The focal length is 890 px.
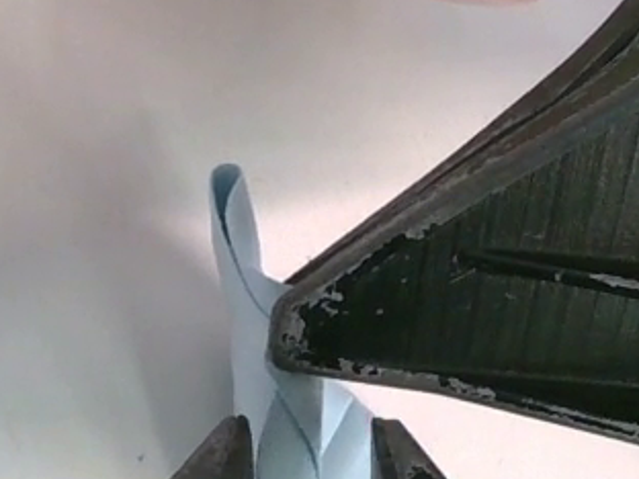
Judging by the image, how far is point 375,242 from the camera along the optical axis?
13.9 centimetres

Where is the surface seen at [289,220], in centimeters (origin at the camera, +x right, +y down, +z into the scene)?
(-0.8, -0.5, 23.1)

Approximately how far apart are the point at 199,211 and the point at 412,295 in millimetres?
84

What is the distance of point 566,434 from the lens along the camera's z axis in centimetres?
31.4

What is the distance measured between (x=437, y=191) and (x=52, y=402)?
0.089m

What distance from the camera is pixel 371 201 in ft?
0.842

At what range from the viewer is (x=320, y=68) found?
0.251 metres

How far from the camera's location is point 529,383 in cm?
14.2

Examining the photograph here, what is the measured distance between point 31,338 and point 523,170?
3.96 inches

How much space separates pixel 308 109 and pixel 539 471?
0.486 feet

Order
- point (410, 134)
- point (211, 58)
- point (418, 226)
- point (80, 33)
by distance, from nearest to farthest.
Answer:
point (418, 226)
point (80, 33)
point (211, 58)
point (410, 134)

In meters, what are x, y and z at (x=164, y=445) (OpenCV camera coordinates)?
(-0.034, 0.045, 0.191)

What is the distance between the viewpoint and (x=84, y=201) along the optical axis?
0.188 metres

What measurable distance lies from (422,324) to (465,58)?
0.601ft

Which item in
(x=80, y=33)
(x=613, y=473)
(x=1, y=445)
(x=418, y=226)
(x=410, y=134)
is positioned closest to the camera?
(x=418, y=226)

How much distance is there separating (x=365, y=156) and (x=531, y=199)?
0.126 m

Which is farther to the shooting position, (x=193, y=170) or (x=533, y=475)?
(x=533, y=475)

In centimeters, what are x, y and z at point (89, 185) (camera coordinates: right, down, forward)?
(-4.9, -1.1, 19.0)

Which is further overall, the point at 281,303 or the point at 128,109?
the point at 128,109

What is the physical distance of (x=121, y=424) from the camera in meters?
0.184

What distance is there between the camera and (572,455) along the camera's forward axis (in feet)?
1.031

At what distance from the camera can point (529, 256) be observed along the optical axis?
0.137m

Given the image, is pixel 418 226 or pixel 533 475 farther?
pixel 533 475
